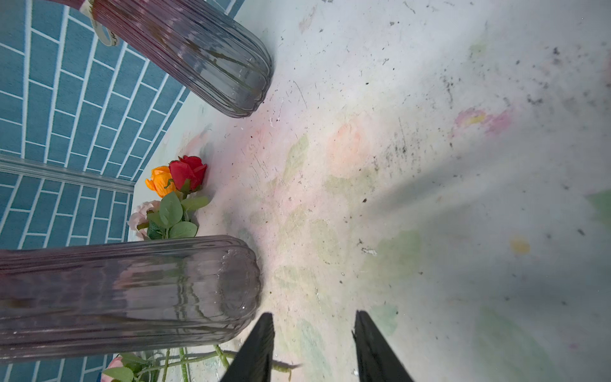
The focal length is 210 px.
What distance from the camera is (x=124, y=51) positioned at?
0.46 metres

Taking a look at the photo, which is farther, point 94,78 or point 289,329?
point 94,78

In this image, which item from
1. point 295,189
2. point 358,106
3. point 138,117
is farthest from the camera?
point 138,117

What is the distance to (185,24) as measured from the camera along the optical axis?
219mm

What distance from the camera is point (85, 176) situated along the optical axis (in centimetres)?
71.2

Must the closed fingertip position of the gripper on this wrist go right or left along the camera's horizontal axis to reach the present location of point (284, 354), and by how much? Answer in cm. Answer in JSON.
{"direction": "left", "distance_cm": 2.3}

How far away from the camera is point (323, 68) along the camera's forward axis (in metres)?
0.23

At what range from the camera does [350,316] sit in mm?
161

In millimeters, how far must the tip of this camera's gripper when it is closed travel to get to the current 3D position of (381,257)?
80

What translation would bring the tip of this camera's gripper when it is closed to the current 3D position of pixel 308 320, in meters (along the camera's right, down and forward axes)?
(-0.001, 0.047, 0.091)

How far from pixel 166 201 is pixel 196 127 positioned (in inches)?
7.28

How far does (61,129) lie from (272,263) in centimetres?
75.0

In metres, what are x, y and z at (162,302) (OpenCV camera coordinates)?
(-0.123, 0.080, 0.179)

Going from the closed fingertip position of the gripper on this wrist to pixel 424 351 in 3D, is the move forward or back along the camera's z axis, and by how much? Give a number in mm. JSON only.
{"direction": "forward", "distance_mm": 34}

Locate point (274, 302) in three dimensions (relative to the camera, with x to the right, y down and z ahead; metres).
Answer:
(-0.037, 0.097, 0.215)

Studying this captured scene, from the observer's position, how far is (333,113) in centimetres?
21.0

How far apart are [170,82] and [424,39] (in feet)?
1.94

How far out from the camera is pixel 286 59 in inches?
11.01

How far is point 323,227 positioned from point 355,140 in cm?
7.7

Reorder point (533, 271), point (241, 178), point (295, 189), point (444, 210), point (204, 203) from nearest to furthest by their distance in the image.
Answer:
point (533, 271) → point (444, 210) → point (295, 189) → point (241, 178) → point (204, 203)

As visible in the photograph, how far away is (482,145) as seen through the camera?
12.8 centimetres

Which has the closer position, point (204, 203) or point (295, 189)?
point (295, 189)

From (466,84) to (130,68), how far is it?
651mm

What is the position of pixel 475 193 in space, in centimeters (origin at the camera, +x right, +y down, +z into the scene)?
(9.7, -0.3, 12.6)

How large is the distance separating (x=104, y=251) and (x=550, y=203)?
0.30 m

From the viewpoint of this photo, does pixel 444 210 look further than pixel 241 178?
No

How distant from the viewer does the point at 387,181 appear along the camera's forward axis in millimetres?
162
